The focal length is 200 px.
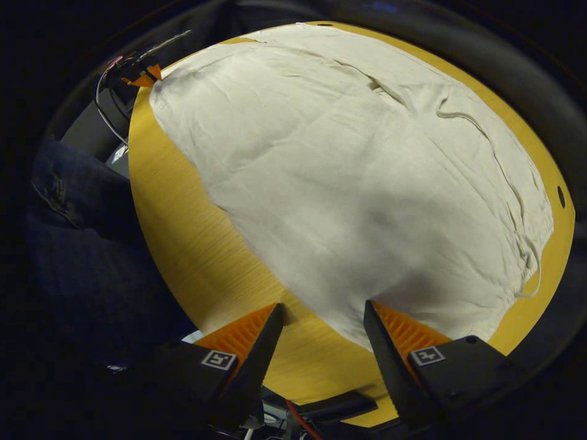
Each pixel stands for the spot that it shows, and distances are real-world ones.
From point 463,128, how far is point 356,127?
0.140 meters

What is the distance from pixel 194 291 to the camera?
0.146 metres

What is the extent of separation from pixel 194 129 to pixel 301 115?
0.386 ft

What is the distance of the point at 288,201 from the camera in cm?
14.3

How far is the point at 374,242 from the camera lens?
127 millimetres

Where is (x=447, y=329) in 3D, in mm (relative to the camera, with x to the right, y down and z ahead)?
(123, 104, 99)

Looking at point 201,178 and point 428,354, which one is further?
point 201,178

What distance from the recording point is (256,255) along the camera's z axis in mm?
143

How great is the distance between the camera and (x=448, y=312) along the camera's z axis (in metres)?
0.103

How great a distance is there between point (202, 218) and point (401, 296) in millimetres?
174

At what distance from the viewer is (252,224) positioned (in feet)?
0.478

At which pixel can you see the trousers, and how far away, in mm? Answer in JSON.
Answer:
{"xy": [368, 183], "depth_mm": 136}

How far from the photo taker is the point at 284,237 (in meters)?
0.139

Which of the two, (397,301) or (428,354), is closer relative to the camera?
(428,354)

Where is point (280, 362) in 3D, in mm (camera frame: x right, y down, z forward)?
(-17, 141, 129)

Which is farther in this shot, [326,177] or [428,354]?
[326,177]

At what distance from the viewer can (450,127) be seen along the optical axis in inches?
5.41

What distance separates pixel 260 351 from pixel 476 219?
20.0 cm

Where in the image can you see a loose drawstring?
[539,272]
